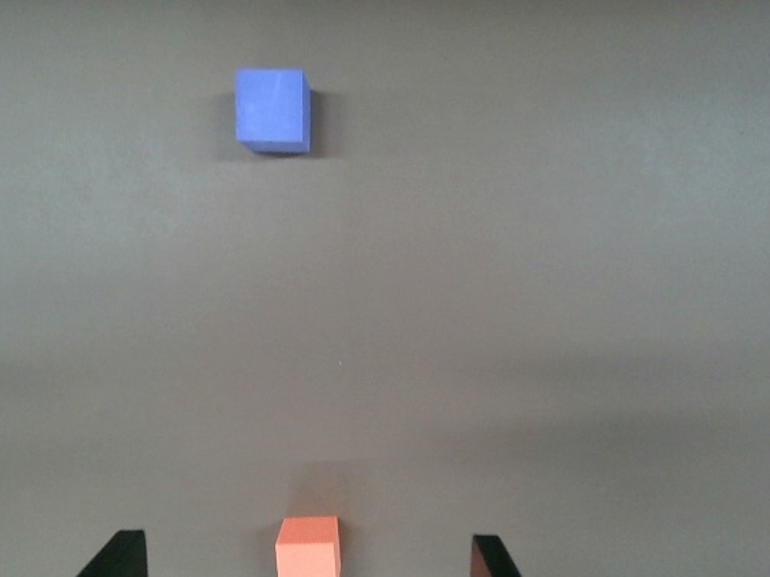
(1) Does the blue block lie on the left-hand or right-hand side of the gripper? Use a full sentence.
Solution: The side of the gripper that the blue block is on is the left.
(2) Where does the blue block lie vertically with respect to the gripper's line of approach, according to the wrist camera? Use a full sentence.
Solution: In the tool frame, the up-or-down offset from the tool line to the blue block is 23.6 cm up.
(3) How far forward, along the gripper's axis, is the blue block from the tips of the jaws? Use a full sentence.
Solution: The forward offset of the blue block from the gripper's fingertips along the tool axis is 34.1 cm.
